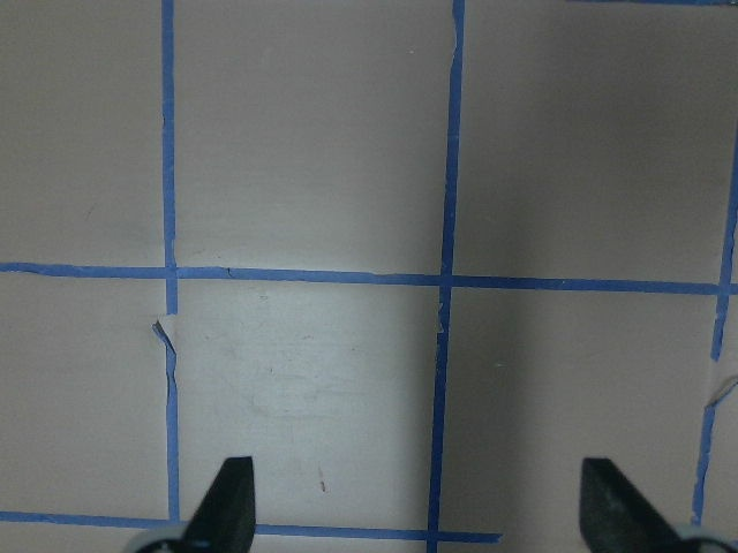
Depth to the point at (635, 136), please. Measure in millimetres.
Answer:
about 450 mm
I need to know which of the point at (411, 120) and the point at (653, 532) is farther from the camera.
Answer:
the point at (411, 120)
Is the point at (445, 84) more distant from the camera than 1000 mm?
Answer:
no
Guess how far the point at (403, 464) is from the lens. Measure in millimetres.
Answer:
about 489 mm
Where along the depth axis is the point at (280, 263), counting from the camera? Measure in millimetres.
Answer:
about 469 mm
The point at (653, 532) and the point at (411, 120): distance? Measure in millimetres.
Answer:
about 390 mm
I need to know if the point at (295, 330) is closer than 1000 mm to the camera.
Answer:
yes
